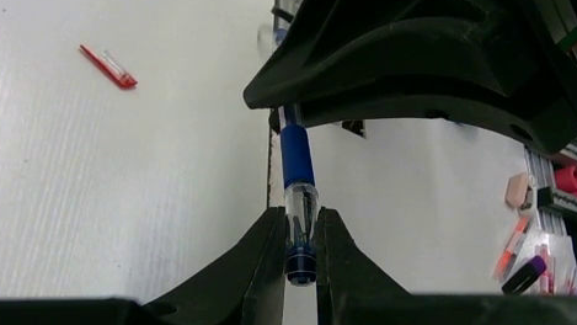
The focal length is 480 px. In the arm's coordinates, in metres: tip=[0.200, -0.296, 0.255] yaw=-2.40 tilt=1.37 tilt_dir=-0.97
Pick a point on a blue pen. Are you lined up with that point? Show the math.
Blue pen: pixel (298, 177)
Going straight down, the gripper lands at: (299, 219)
Offset right in the image ≈ 0.002 m
Offset up in the image ≈ 0.016 m
Image right, in the arm's axes = (cos(yaw), sin(yaw)) = (cos(-2.40), sin(-2.40)) = (-0.737, -0.675)
Image up, in the arm's axes = (-sin(yaw), cos(yaw)) = (0.675, -0.737)
Move = offset right · image right + offset up · image up = 0.002 · (-0.737, -0.675) + 0.016 · (0.675, -0.737) = (0.009, -0.013) m
New position = tip + move = (0.200, -0.296) + (0.009, -0.013) = (0.209, -0.309) m
Length of the move = √(0.009² + (-0.013)²) = 0.016 m
Lined up (within 0.02 m)? 0.016 < 0.02, so yes
